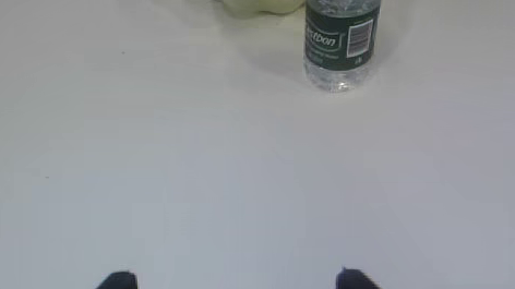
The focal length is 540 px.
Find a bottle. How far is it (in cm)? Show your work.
Position in the image: (344, 5)
Opposite edges: (305, 2), (380, 10)
Size in pixels = sqrt((380 - 305)^2 + (10 - 2)^2) = 75 px
Real size: about 5.8 cm
Distance = focal length * real size / size in pixels = 540 * 5.8 / 75 = 41.8 cm
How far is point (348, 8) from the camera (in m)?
0.403
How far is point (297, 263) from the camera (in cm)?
37.5
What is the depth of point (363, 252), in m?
0.376
